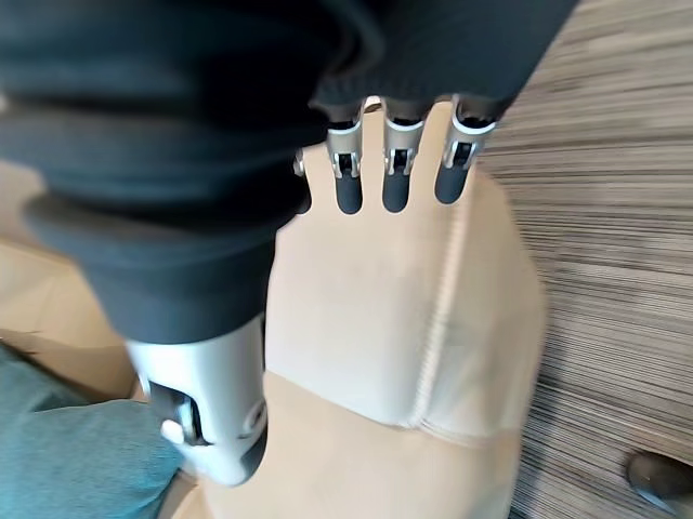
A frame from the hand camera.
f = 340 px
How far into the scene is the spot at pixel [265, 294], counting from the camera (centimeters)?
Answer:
6.2 cm or so.
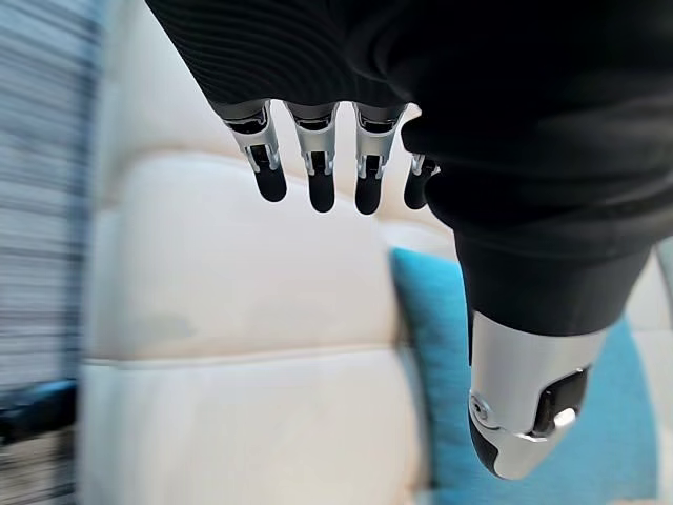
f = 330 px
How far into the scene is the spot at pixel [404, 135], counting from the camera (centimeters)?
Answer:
6.4 cm or so.
